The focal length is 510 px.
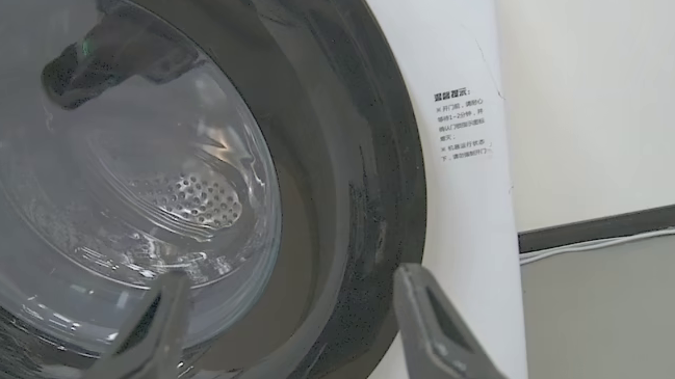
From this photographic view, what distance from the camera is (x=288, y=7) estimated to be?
11.24 inches

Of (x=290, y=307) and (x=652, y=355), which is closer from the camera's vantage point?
(x=290, y=307)

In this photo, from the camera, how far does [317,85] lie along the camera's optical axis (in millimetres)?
303

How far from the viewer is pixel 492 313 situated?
1.300ft

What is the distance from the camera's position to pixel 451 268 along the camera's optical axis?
1.252 ft

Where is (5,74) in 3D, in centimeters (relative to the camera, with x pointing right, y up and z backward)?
(-23.9, 8.4, -35.3)

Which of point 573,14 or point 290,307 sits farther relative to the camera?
point 573,14

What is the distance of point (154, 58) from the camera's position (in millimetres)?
340

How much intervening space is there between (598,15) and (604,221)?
14.65 inches

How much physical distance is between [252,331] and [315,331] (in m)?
0.051

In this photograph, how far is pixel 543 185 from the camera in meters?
0.980

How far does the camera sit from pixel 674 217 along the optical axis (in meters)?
0.991

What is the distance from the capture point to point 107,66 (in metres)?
0.347

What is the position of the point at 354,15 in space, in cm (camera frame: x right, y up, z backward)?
(0.8, 9.3, -28.4)

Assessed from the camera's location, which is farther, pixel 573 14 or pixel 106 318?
pixel 573 14

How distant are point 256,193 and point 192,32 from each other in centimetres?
11.9

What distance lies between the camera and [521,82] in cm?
90.4

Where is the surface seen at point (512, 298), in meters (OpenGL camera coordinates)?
(0.131, -0.083, -0.391)

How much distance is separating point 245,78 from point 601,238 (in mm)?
910

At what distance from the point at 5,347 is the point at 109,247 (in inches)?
5.35

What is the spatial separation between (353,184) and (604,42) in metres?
0.732
